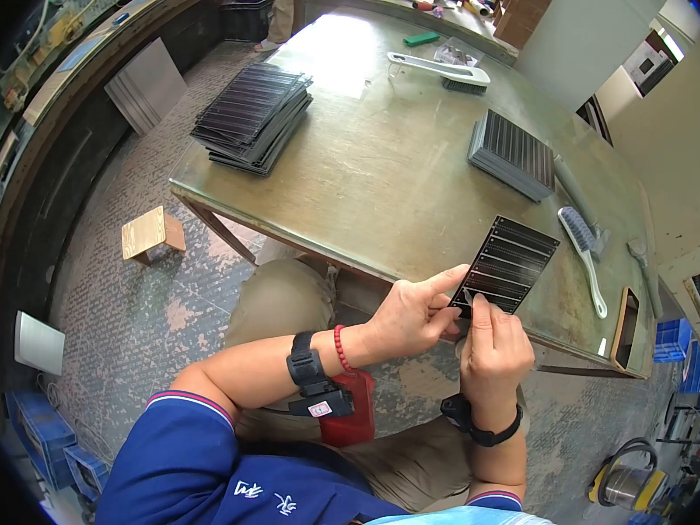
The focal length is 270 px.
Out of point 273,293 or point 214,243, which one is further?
point 214,243

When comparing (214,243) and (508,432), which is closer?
(508,432)

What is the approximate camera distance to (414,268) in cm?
30.4

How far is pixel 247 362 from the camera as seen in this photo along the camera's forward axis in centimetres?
26.2

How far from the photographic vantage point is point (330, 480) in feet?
0.823

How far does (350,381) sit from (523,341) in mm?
699

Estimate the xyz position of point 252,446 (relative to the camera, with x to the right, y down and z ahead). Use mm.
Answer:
(-160, 297, 337)

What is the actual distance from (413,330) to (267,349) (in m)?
0.156

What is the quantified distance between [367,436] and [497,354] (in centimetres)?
44.1

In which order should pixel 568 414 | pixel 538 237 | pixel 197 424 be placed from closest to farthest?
pixel 197 424
pixel 538 237
pixel 568 414

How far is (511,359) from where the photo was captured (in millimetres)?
204

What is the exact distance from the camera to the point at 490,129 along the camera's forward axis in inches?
12.02

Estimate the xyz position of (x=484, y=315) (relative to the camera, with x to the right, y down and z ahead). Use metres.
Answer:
(0.133, 0.053, 0.240)

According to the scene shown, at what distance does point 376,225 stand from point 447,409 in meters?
0.251

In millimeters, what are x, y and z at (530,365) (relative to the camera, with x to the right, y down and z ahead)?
(180, 106, 212)

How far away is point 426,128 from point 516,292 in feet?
0.866

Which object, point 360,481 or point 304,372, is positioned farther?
point 360,481

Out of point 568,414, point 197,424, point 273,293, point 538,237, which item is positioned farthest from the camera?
point 568,414

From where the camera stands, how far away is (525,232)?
0.223m

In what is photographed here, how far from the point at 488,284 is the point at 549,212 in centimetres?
21.6

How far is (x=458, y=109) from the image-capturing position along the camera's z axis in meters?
0.378

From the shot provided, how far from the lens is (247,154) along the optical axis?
26.0cm

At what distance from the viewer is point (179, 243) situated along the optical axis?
1.023 meters
